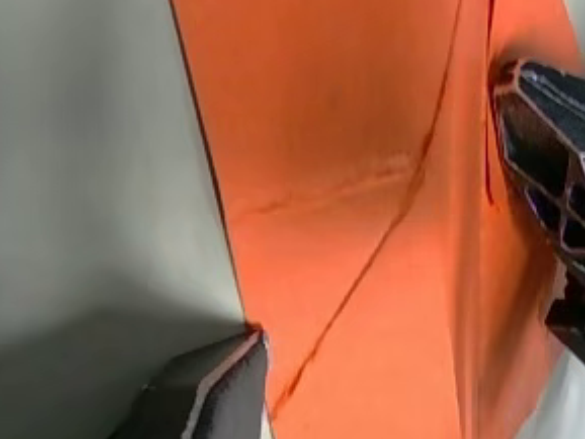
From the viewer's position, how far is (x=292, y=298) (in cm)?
10.4

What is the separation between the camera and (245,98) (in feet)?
0.30

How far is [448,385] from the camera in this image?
12.9 centimetres

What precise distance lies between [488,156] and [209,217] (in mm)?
64

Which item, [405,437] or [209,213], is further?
[405,437]

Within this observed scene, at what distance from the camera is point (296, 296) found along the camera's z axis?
10.4 cm

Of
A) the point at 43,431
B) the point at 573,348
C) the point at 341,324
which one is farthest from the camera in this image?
the point at 573,348

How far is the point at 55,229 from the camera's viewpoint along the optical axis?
0.08 meters

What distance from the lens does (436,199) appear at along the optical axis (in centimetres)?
11.8

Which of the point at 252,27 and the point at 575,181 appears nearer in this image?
the point at 252,27

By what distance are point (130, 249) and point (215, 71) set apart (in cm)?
2.1

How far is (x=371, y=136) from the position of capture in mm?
106

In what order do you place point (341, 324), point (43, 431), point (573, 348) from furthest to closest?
point (573, 348), point (341, 324), point (43, 431)

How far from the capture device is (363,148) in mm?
106

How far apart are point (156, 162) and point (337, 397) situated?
4.4 centimetres

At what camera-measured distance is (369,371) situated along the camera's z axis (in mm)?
115

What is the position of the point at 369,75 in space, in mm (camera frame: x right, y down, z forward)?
(10, -18, 103)

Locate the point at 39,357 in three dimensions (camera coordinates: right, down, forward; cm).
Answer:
(-2.5, 1.4, 8.1)

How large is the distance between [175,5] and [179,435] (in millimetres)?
42

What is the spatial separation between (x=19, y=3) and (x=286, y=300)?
4.6cm

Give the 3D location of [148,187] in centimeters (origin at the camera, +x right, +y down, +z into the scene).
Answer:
(-1.5, -0.3, 8.7)

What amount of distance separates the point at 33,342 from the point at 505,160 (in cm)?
9.6
